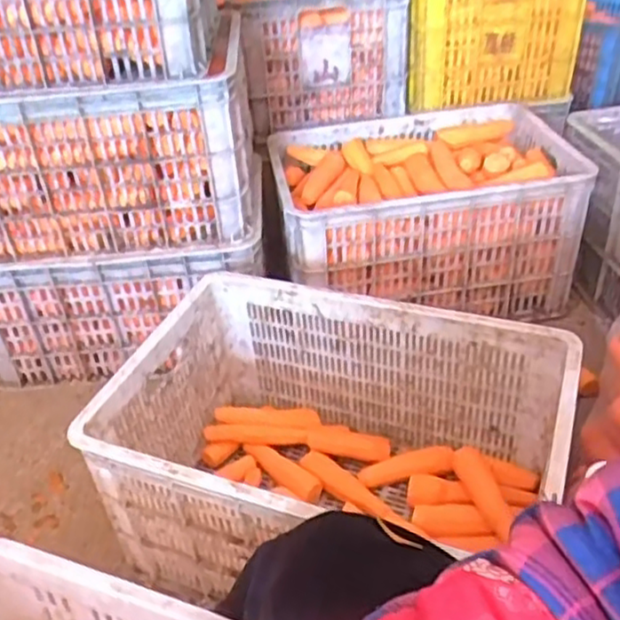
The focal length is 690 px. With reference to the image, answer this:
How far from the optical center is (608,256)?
3.905 ft

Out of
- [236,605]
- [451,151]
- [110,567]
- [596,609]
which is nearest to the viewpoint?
[596,609]

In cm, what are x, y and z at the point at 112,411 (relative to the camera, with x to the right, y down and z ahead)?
(-24.3, 12.5, 84.2)

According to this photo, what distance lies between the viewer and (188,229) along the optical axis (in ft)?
3.508

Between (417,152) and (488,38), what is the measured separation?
0.835 feet

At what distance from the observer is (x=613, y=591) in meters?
0.247

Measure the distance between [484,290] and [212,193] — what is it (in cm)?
54.2

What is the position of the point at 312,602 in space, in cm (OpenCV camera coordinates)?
(0.1, 19.7, 47.1)

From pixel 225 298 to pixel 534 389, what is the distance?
0.454 m

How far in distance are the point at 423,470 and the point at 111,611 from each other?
507 millimetres

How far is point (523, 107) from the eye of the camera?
1344 mm

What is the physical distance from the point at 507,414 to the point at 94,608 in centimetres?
57.5

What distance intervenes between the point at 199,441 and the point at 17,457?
321mm

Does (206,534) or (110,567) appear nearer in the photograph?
(206,534)

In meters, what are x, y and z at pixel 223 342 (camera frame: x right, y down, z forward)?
(-0.135, 0.050, 1.074)

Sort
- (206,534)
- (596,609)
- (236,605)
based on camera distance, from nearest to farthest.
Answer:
(596,609)
(236,605)
(206,534)

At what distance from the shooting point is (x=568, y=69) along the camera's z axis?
1.507 meters

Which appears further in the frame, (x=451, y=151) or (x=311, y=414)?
(x=451, y=151)

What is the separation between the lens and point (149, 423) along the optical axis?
0.932 m

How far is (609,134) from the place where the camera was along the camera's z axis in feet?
4.247

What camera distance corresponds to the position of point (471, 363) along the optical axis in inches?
36.64

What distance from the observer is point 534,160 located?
1.281 meters
